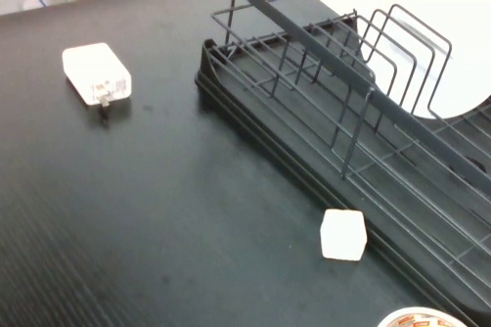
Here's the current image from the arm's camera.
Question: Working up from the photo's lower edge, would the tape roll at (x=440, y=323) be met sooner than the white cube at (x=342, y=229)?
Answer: yes

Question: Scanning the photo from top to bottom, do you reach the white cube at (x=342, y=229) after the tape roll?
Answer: no

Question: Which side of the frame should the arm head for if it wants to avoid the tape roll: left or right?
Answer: left

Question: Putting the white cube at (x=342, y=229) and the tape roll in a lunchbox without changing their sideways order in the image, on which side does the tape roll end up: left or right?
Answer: right

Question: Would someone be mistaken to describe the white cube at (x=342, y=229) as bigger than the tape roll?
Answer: yes

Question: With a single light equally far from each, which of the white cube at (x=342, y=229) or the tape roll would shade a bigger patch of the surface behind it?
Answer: the tape roll

